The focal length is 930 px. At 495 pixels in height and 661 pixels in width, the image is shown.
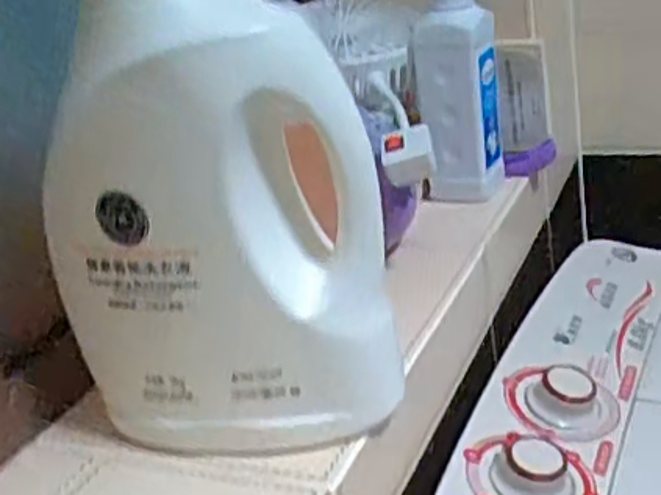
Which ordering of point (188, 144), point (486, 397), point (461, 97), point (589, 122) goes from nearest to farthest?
point (188, 144)
point (486, 397)
point (461, 97)
point (589, 122)

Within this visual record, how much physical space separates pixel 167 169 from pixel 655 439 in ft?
1.336

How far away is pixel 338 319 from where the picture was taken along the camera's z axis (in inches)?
20.69

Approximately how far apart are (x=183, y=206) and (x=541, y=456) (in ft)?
0.992

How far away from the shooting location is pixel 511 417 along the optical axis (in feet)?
2.279

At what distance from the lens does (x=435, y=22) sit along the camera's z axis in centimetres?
79.3

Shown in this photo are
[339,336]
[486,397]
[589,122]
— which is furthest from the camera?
[589,122]

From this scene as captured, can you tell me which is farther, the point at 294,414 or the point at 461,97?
the point at 461,97

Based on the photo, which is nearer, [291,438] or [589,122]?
[291,438]

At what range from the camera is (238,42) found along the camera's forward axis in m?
0.470

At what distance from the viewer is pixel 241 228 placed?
49.4 cm

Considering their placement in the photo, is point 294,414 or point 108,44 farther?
point 294,414

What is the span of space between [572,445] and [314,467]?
0.233 meters

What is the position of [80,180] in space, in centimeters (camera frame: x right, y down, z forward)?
(-13.3, -3.6, 50.7)

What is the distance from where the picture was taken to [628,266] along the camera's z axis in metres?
0.897

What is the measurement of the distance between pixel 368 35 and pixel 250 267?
1.412 ft

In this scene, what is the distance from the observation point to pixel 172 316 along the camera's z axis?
521mm

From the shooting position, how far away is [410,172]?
0.666 metres

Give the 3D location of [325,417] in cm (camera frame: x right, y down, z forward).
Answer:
(-0.2, 9.7, 53.4)

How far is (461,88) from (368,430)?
0.362m

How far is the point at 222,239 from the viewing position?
1.616 feet

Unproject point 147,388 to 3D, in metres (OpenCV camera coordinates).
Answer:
(-0.105, 0.081, 0.552)

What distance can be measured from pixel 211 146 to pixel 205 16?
0.067 metres
